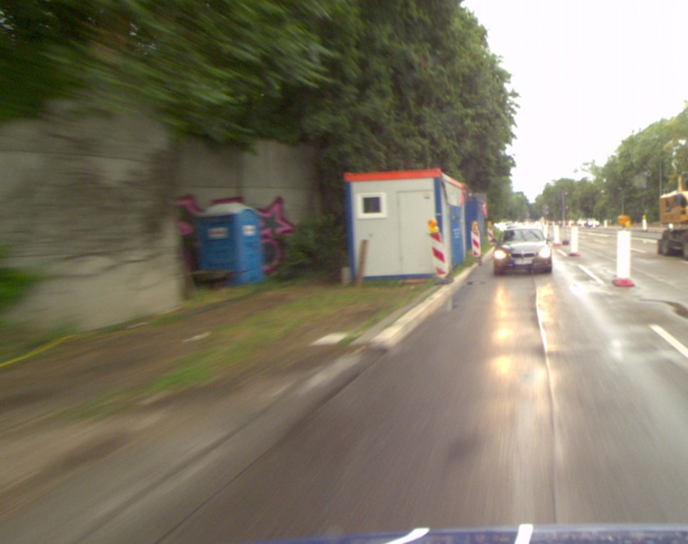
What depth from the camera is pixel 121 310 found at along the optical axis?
11290mm

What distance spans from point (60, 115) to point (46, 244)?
75.7 inches

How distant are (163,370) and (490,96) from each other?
44447 mm

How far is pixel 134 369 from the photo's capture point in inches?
348

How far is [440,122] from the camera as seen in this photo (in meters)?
24.8

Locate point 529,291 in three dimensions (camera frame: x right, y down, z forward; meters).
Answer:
(4.52, 0.51, 13.83)

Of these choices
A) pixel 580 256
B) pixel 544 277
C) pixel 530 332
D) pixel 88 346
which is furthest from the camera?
pixel 580 256

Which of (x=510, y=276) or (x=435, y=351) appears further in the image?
(x=510, y=276)

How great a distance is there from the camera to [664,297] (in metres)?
11.1

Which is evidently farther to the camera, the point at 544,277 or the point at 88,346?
the point at 544,277

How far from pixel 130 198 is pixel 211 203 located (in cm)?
764

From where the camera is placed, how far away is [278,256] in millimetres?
19625

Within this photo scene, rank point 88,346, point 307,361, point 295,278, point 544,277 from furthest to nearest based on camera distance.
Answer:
1. point 295,278
2. point 544,277
3. point 88,346
4. point 307,361

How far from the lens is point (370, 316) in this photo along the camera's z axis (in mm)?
11275

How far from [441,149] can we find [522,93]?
128 feet

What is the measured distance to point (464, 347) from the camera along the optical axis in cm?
800

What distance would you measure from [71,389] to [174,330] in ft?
10.3

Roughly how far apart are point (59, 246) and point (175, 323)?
6.77ft

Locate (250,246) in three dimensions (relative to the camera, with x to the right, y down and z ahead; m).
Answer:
(-2.15, -0.72, 17.27)

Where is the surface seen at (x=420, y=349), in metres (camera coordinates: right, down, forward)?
(1.11, 1.06, 8.19)

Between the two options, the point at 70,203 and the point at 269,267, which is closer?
the point at 70,203

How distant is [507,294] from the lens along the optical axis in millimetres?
13312

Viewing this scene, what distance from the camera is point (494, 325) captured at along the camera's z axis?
9438mm
